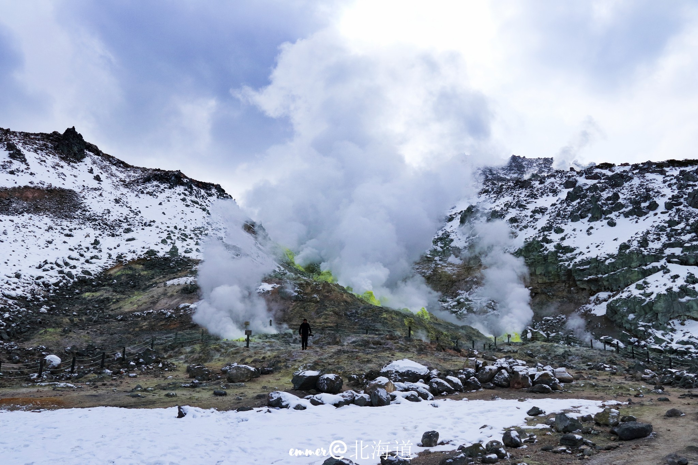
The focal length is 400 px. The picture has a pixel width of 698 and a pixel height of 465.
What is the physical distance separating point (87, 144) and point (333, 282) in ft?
157

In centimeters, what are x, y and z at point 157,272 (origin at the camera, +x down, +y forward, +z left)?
(399, 3988, 1903)

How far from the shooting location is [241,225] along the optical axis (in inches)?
2574

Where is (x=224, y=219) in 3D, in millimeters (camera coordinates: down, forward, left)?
(-2020, 64375, 19959)

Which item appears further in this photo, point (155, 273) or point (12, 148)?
point (12, 148)

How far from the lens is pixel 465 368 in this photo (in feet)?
53.1

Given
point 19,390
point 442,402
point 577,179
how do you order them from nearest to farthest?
point 442,402
point 19,390
point 577,179

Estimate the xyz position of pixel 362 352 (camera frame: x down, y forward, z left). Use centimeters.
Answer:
(622, 2077, -70)

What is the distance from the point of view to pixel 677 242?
39938 mm

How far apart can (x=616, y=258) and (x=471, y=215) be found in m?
26.2

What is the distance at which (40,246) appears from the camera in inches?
1471

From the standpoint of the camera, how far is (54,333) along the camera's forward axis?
25703 mm

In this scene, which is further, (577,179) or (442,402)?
(577,179)

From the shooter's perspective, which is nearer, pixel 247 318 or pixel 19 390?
pixel 19 390

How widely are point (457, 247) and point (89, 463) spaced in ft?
196

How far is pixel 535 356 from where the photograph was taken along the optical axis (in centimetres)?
2609

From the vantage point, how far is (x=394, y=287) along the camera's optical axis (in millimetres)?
57500

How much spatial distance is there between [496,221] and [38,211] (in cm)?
5919

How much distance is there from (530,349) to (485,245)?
3112cm

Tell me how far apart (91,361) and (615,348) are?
3715 centimetres

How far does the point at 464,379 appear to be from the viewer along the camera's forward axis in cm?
1470

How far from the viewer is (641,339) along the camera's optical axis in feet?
114

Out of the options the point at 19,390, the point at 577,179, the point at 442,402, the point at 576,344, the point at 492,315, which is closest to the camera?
the point at 442,402
